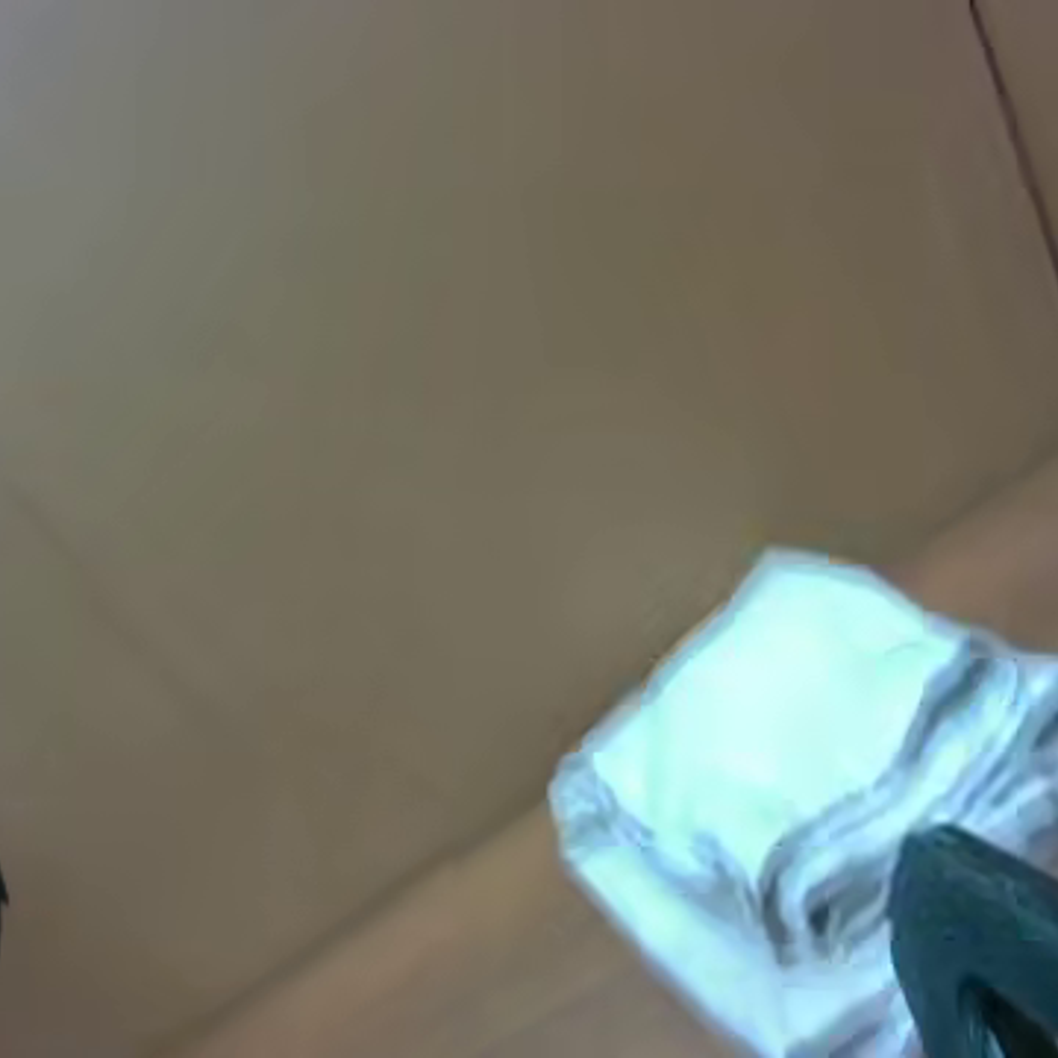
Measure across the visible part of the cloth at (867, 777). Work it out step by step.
Actual size: about 25.0 cm
Opposite edges: (669, 979), (1001, 642)
Size in the image = sqrt((1001 - 669)^2 + (979 - 642)^2) = 473 px
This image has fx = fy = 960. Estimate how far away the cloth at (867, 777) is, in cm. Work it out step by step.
Depth = focal length * actual size / size in the image = 960 * 25.0 / 473 = 50.7 cm
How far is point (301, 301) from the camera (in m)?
0.563
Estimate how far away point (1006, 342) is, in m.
0.693
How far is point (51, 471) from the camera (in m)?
0.558
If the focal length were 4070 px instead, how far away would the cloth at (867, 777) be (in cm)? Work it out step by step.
Depth = focal length * actual size / size in the image = 4070 * 25.0 / 473 = 215.1 cm
